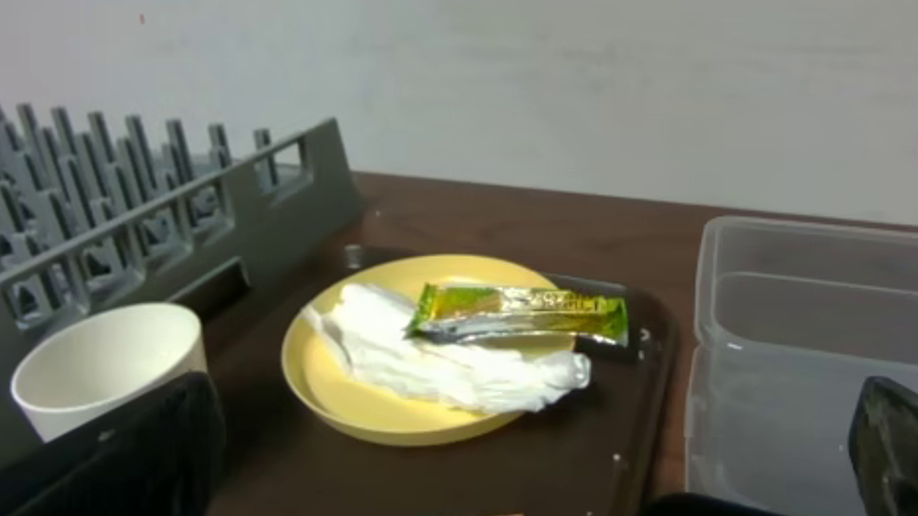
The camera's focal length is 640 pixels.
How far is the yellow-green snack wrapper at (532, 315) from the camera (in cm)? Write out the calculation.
Physical size: about 13.2 cm
Edges: (417, 312), (627, 319)
Size in the image = sqrt((627 - 417)^2 + (319 - 312)^2) = 210 px
Distance from the camera = focal length * physical size / size in the image = 640 * 13.2 / 210 = 40.2 cm
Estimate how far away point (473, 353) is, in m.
0.38
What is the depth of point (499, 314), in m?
0.39
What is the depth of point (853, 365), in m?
0.24
